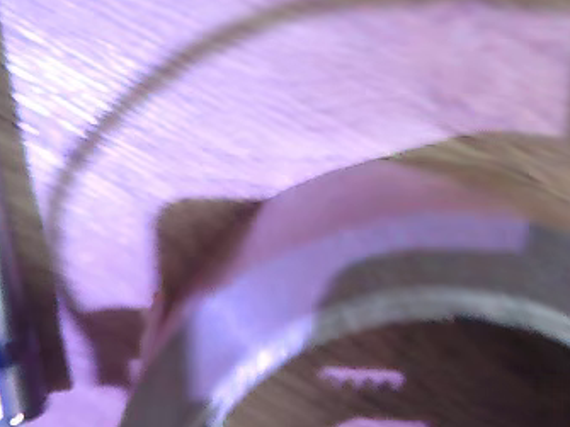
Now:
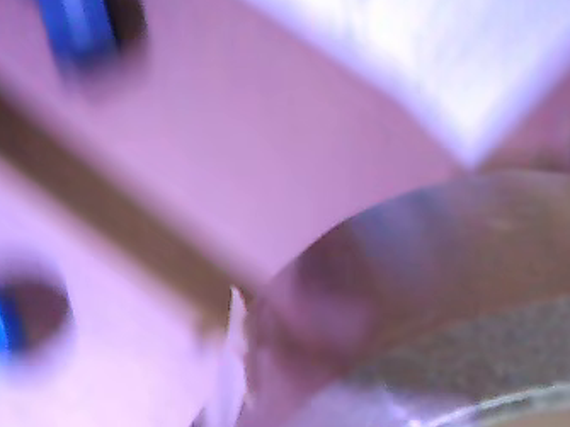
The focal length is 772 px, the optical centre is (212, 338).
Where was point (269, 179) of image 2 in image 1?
out of view
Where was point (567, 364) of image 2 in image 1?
moved
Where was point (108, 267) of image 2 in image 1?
out of view
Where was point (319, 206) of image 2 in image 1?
out of view
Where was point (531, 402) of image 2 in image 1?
moved
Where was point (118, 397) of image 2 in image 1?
out of view
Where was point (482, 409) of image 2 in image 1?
moved
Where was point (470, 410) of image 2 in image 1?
moved
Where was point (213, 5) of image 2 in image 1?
out of view
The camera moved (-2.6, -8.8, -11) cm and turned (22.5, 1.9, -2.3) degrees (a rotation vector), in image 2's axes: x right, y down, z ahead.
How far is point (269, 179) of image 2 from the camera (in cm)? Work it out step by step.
Same point in image 1: out of view, so can't triangulate
Depth by eye ≈ 27.4 cm
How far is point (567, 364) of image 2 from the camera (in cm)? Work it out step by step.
Same point in image 1: it moved, so can't triangulate
Depth by eye ≈ 9.2 cm
